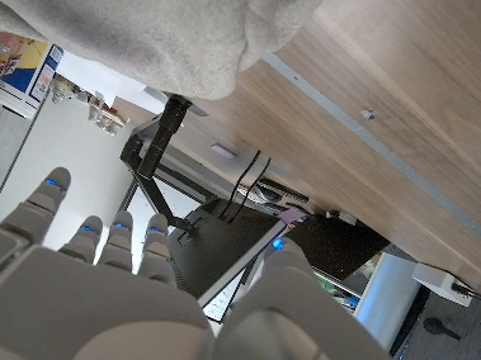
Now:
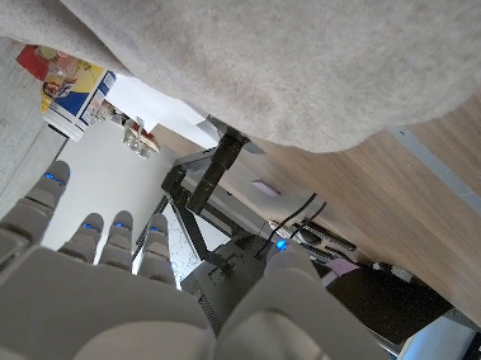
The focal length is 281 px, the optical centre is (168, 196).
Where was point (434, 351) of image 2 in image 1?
[392, 290]
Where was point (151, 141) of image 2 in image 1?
[116, 116]
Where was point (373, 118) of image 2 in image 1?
[213, 56]
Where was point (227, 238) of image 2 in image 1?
[197, 205]
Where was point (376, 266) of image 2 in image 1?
[328, 215]
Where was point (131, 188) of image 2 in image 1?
[104, 169]
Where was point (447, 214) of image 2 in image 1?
[353, 152]
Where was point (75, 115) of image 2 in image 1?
[24, 92]
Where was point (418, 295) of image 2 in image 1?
[362, 236]
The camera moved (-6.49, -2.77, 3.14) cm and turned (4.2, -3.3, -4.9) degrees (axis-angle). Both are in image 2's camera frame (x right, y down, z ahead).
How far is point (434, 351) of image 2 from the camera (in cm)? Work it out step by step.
Match in image 1: (392, 290)
Lens distortion: small, but non-square pixels can throw off triangulation
Estimated depth ~ 150.0 cm
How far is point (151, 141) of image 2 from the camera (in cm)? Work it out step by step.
Match in image 1: (116, 116)
Lens distortion: small, but non-square pixels can throw off triangulation
Estimated depth ~ 133.0 cm
